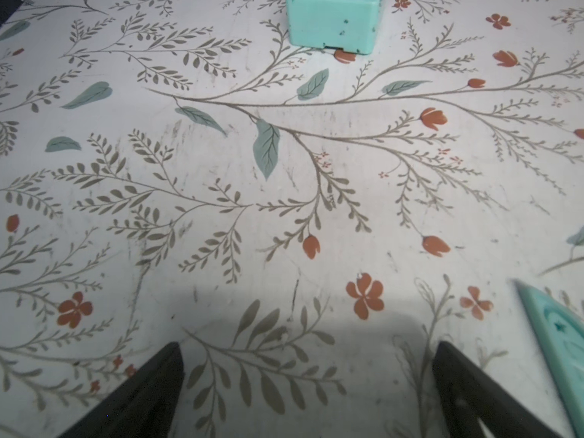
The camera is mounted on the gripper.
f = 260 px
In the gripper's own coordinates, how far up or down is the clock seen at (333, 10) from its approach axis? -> 12 centimetres up
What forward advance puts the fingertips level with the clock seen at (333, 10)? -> roughly 13 centimetres
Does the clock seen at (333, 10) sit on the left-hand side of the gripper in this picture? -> nope
